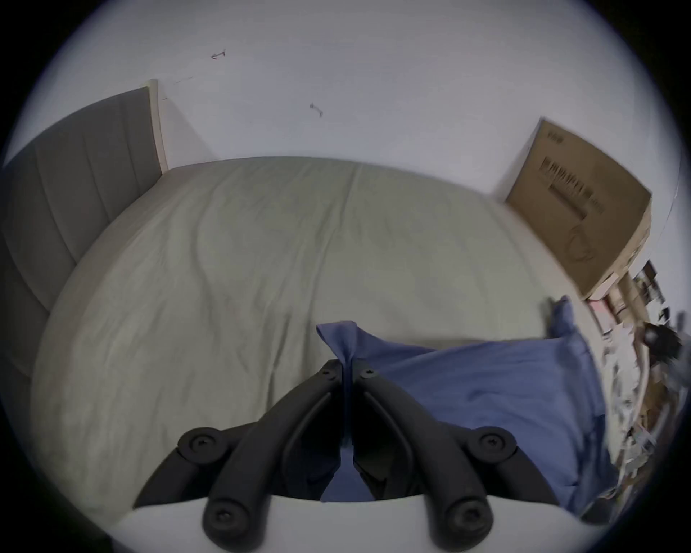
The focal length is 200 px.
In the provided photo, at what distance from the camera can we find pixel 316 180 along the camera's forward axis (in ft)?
1.530

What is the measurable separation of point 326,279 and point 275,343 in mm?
103

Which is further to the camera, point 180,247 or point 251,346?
point 180,247

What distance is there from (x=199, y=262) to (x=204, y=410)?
198 mm

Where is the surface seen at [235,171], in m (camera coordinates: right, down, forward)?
(-0.312, -0.302, 0.477)

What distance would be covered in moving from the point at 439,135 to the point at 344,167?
382 millimetres

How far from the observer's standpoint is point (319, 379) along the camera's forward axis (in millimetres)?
85

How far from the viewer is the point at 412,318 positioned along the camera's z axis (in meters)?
0.237

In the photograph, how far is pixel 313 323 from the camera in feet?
0.698

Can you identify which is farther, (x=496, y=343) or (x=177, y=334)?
(x=496, y=343)

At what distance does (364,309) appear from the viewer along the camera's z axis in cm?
23.6

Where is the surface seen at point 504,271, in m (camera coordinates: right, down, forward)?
(0.327, -0.011, 0.342)

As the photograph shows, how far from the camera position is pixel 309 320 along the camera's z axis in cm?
21.5

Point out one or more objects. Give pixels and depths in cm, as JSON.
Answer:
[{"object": "blue shirt", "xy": [486, 381], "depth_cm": 18.3}]

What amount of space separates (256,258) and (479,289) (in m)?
0.349

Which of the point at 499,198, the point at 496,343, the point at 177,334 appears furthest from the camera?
the point at 499,198

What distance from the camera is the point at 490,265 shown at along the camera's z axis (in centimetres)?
34.5

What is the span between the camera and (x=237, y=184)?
0.414m
